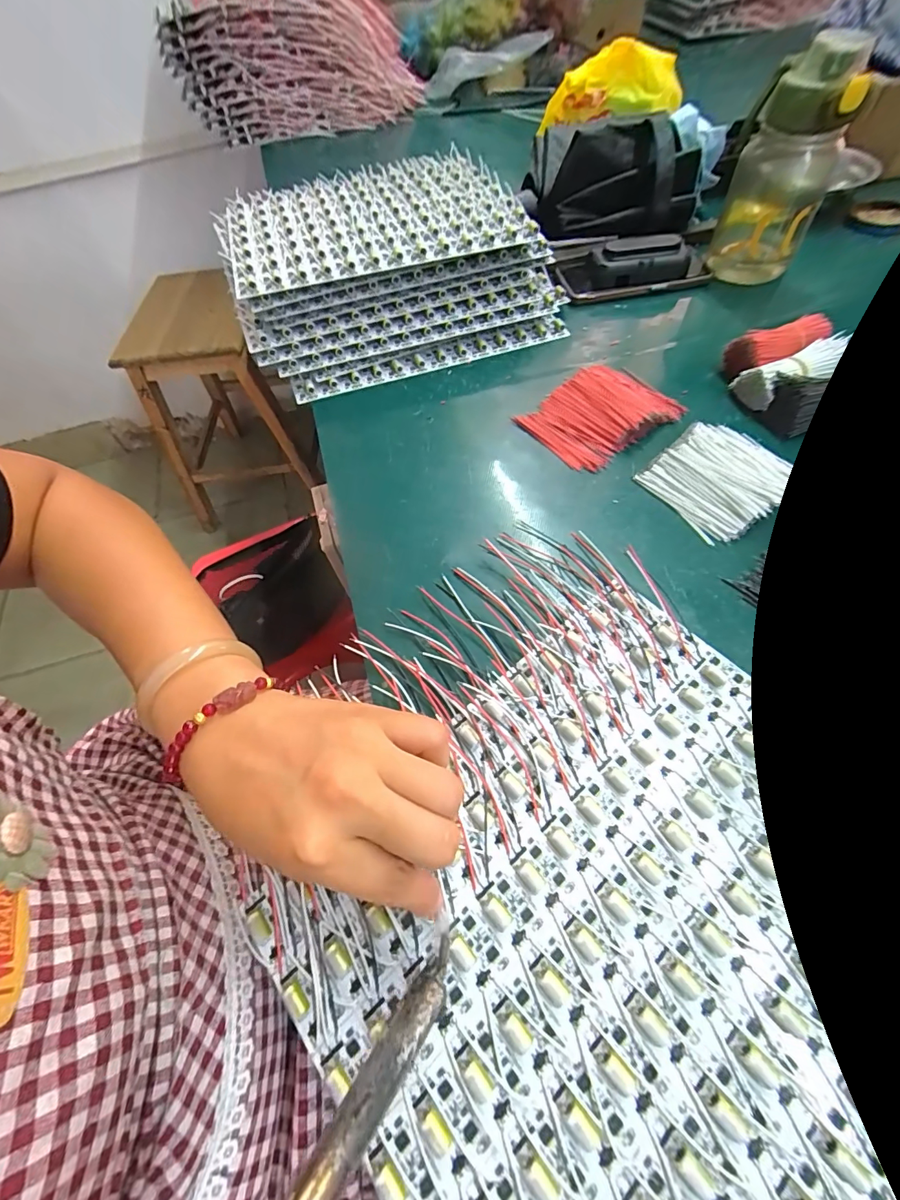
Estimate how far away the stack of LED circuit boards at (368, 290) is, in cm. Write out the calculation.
Edges: (236, 310), (541, 232)
Actual size ~ 35.0 cm
Apparent size = sqrt((541 - 236)**2 + (310 - 232)**2) = 315 px
Focal length ~ 450 px
Depth = focal length * actual size / apparent size = 450 * 35.0 / 315 = 50.0 cm
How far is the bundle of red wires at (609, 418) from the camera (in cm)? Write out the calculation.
Edges: (514, 420), (684, 408)
Actual size ~ 14.9 cm
Apparent size = sqrt((684 - 514)**2 + (420 - 408)**2) = 170 px
Depth = focal length * actual size / apparent size = 450 * 14.9 / 170 = 39.4 cm
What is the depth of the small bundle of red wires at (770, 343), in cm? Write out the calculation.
Edges: (721, 368), (831, 322)
Actual size ~ 10.9 cm
Apparent size = sqrt((831 - 721)**2 + (368 - 322)**2) = 119 px
Depth = focal length * actual size / apparent size = 450 * 10.9 / 119 = 41.2 cm
